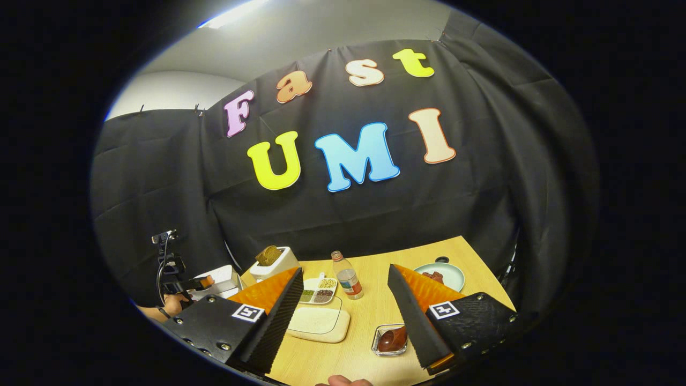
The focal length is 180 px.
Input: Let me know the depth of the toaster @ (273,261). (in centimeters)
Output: Roughly 60.9 cm from the viewpoint.
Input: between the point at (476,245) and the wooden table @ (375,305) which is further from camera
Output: It would be the point at (476,245).
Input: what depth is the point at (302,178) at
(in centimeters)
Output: 84.9 cm from the camera.
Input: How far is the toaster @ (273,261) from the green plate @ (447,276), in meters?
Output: Looks like 0.642 m.
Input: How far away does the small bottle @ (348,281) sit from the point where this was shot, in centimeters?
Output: Close to 45.6 cm.
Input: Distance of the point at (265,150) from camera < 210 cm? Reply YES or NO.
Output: YES
